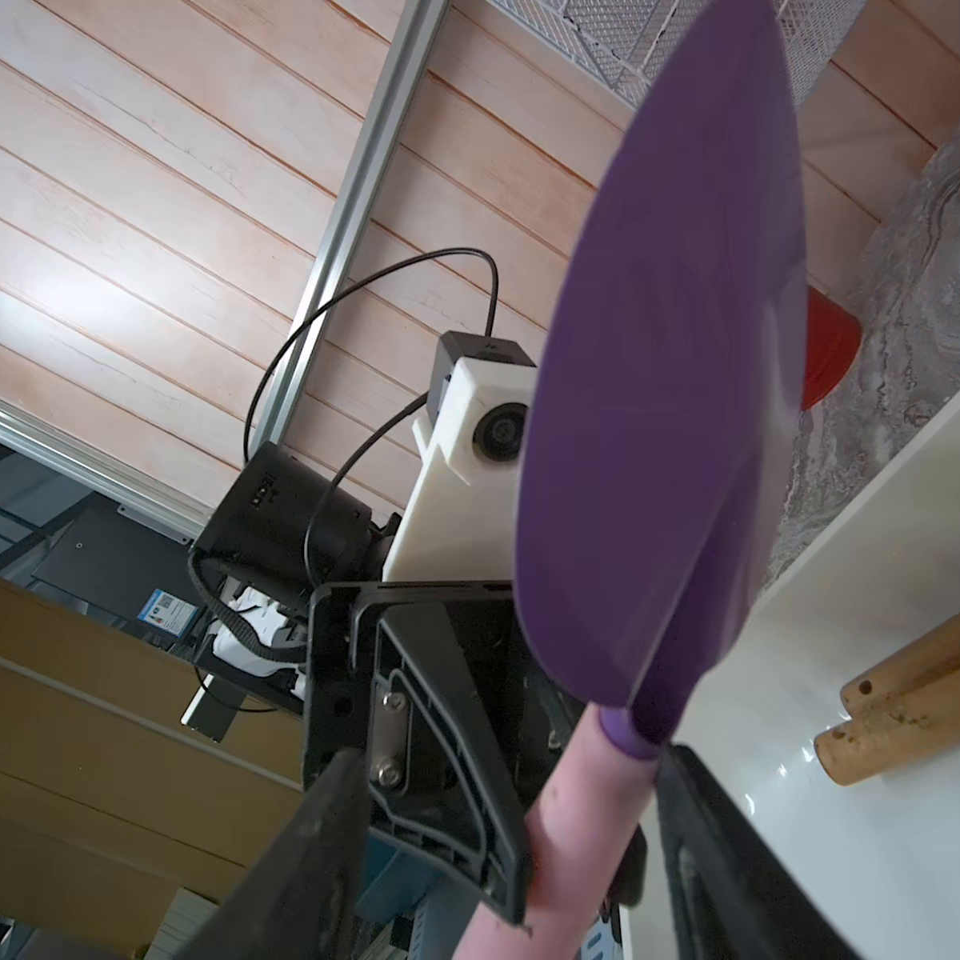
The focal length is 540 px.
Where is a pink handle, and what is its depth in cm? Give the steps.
Pixel: (583, 818)
Opposite edges: (529, 834), (611, 878)
Size in pixels = sqrt((611 - 529)^2 + (878 - 834)^2) = 93 px
True size: about 1.7 cm
Distance = focal length * true size / size in pixels = 540 * 1.7 / 93 = 9.9 cm
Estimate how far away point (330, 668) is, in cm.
16.7
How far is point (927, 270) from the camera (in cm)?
37.5
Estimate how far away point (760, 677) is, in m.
0.28
